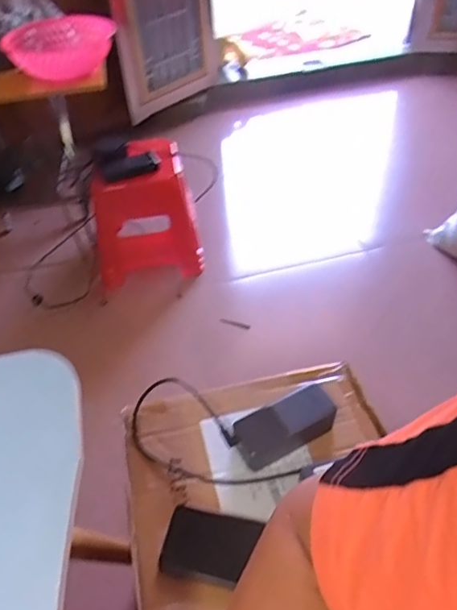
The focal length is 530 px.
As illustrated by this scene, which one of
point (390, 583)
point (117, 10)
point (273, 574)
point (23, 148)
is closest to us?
point (390, 583)

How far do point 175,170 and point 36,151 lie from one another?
40.8cm

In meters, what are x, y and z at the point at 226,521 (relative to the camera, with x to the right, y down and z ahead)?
(-0.002, 0.256, 0.634)

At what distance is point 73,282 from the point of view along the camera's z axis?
1562 millimetres

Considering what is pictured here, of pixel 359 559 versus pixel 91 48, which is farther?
pixel 91 48

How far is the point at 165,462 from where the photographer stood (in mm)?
684

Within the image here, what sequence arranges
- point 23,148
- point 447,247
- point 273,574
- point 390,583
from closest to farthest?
point 390,583
point 273,574
point 23,148
point 447,247

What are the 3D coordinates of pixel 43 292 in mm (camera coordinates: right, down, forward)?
(-570, -37, 1627)

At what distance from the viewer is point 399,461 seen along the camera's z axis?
245 millimetres

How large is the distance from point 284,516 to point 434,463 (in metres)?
0.117

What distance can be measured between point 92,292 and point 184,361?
1.094ft

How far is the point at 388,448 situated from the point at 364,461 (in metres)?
0.016

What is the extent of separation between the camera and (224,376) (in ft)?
4.794

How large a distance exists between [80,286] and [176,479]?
989mm

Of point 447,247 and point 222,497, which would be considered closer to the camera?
point 222,497

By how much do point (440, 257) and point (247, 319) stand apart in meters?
0.653

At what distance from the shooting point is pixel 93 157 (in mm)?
1504

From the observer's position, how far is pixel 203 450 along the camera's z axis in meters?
0.699

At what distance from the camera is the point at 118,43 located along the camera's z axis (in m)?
2.203

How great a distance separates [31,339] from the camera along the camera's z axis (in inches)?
60.46

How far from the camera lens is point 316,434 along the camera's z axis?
0.688 m

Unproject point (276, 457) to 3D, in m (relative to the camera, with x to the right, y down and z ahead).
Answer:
(0.062, 0.197, 0.694)

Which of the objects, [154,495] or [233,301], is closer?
[154,495]
